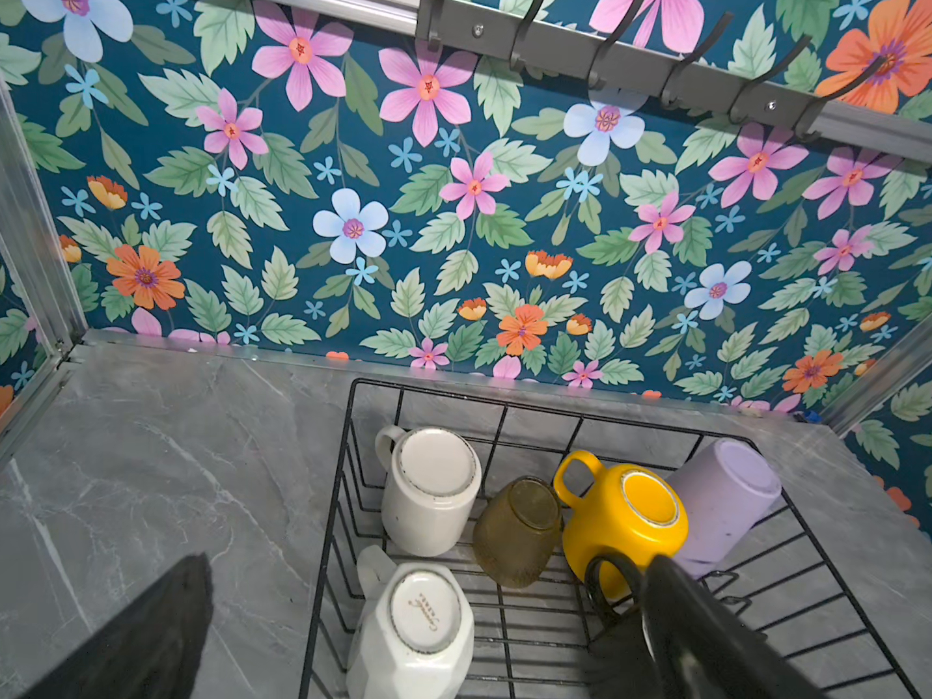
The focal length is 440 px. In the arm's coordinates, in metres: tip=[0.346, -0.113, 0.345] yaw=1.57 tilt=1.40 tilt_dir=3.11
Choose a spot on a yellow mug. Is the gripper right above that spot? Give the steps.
Yellow mug: pixel (629, 515)
Spot straight below the gripper: below the picture
Error right in the picture: about 0.219 m
Error up in the picture: about 0.162 m
Picture right, in the arm's axes = (cos(yaw), sin(yaw)) = (cos(1.57), sin(1.57)) = (0.001, 1.000)
Picture up, in the arm's axes = (-sin(yaw), cos(yaw)) = (-1.000, 0.001)
Move = error right * picture right + error up * picture up = 0.219 * (0.001, 1.000) + 0.162 * (-1.000, 0.001) = (-0.162, 0.219) m
Goal = tip + move = (0.346, -0.113) + (-0.162, 0.219) = (0.184, 0.106) m
Distance to move = sqrt((-0.162)^2 + 0.219^2) = 0.272 m
Lined up (within 0.02 m)? 0.272 >= 0.02, so no
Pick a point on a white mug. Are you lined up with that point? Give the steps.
White mug: pixel (429, 459)
Spot straight below the gripper: below the picture
Error right in the picture: about 0.051 m
Error up in the picture: about 0.207 m
Picture right, in the arm's axes = (cos(yaw), sin(yaw)) = (cos(1.57), sin(1.57)) = (0.001, 1.000)
Picture up, in the arm's axes = (-sin(yaw), cos(yaw)) = (-1.000, 0.001)
Move = error right * picture right + error up * picture up = 0.051 * (0.001, 1.000) + 0.207 * (-1.000, 0.001) = (-0.207, 0.051) m
Goal = tip + move = (0.346, -0.113) + (-0.207, 0.051) = (0.139, -0.062) m
Distance to move = sqrt((-0.207)^2 + 0.051^2) = 0.213 m
Lined up (within 0.02 m)? 0.213 >= 0.02, so no
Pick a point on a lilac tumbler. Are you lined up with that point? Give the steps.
Lilac tumbler: pixel (724, 483)
Spot straight below the gripper: below the picture
Error right in the picture: about 0.306 m
Error up in the picture: about 0.186 m
Picture right, in the arm's axes = (cos(yaw), sin(yaw)) = (cos(1.57), sin(1.57)) = (0.001, 1.000)
Picture up, in the arm's axes = (-sin(yaw), cos(yaw)) = (-1.000, 0.001)
Move = error right * picture right + error up * picture up = 0.306 * (0.001, 1.000) + 0.186 * (-1.000, 0.001) = (-0.186, 0.306) m
Goal = tip + move = (0.346, -0.113) + (-0.186, 0.306) = (0.160, 0.193) m
Distance to move = sqrt((-0.186)^2 + 0.306^2) = 0.358 m
Lined up (within 0.02 m)? 0.358 >= 0.02, so no
